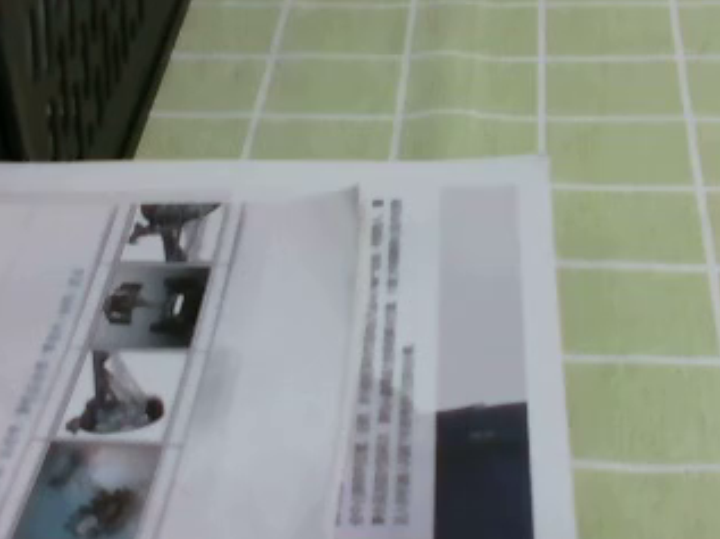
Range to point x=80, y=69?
0.408 m
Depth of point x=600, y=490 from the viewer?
0.351 m
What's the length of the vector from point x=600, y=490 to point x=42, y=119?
0.178 m
